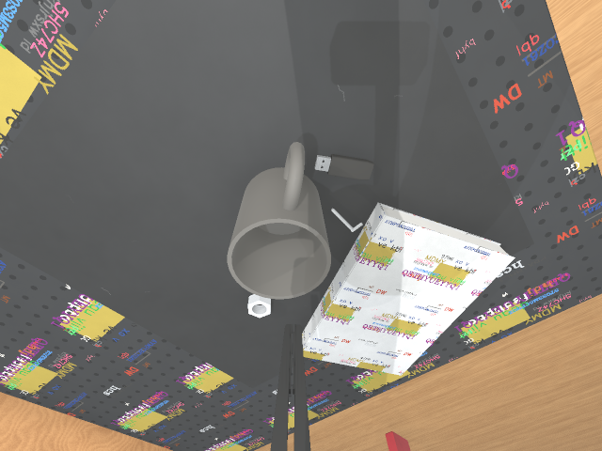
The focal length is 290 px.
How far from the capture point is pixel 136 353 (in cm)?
39.6

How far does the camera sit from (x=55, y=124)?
0.231m

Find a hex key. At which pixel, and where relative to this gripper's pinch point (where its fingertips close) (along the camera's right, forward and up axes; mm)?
(344, 222), offset (47, 159, 48)

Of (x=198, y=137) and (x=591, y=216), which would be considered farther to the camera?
(x=591, y=216)

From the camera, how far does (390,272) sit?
298mm

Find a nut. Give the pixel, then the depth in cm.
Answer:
(259, 308), 34.7 cm

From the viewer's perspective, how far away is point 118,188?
26.3 cm

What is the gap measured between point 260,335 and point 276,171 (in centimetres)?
23.5

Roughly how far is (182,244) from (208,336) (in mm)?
149

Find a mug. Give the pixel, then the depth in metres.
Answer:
(280, 246), 0.275 metres

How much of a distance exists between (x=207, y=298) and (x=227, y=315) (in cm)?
3.6

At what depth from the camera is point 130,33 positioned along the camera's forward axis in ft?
0.660

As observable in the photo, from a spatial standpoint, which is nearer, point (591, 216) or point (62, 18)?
point (62, 18)

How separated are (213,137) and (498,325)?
425mm

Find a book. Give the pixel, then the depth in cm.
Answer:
(399, 291), 31.4 cm

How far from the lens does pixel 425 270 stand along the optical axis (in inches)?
11.74

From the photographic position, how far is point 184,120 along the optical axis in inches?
9.20

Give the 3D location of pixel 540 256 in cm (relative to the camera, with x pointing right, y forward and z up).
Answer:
(27.0, 32.9, -3.6)

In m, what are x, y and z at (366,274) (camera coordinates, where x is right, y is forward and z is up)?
(0.067, 0.299, -0.051)

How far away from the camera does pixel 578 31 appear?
73.5cm

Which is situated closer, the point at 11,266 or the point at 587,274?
the point at 11,266
